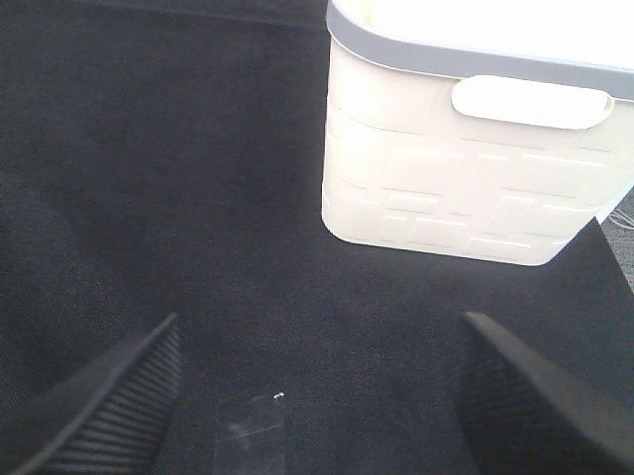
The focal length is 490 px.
How far apart, point to point, are the spot at (61, 243) and the white bin at (475, 158), in m?
Answer: roughly 0.327 meters
From the viewpoint of this shot, is the white bin at (475, 158) under 0.1 meters away?
Answer: no
How far is the spot at (242, 248) from where the picture was taken, in m?
Answer: roughly 0.422 meters
i need the depth for the spot at (135, 318)
(in m)
Answer: roughly 0.371 meters
how far is it the spot at (255, 319) to the spot at (219, 458)
(in m)
Answer: roughly 0.100 meters
What distance is the spot at (255, 319) from the camera at, in m?
Answer: roughly 0.382 meters
